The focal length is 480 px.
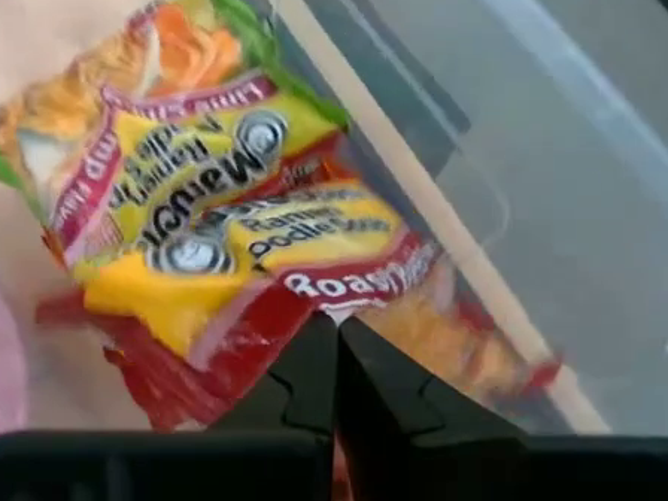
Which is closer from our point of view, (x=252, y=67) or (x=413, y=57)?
(x=252, y=67)

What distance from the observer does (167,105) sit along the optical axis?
0.175 m

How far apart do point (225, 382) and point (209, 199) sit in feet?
0.221

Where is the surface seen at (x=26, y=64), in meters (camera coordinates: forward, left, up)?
(0.255, 0.172, 0.104)

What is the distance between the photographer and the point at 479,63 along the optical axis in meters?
0.318

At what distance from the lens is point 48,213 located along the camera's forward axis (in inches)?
6.74

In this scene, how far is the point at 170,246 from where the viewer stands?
153mm

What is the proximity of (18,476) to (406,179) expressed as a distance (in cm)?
24.5

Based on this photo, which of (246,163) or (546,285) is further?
(546,285)

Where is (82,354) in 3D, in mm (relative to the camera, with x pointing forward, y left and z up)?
(227, 123, -51)

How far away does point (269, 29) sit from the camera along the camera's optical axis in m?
0.200

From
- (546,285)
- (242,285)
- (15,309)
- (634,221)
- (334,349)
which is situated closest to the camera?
(334,349)

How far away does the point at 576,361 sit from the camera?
0.278m

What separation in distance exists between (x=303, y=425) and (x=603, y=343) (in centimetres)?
27.5

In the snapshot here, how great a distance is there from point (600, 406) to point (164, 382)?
0.783 feet

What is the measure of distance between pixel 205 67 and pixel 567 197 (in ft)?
0.749

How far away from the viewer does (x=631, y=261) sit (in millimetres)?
304

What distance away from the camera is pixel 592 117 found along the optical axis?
32.7 cm

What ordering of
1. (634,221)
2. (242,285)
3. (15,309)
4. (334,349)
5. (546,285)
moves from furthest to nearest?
(634,221) > (546,285) > (15,309) > (242,285) > (334,349)

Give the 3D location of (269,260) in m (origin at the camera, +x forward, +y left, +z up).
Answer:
(0.148, 0.020, -0.003)

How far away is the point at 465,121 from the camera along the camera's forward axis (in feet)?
0.996

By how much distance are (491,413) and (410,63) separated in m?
0.281

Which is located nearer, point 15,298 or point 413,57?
point 15,298
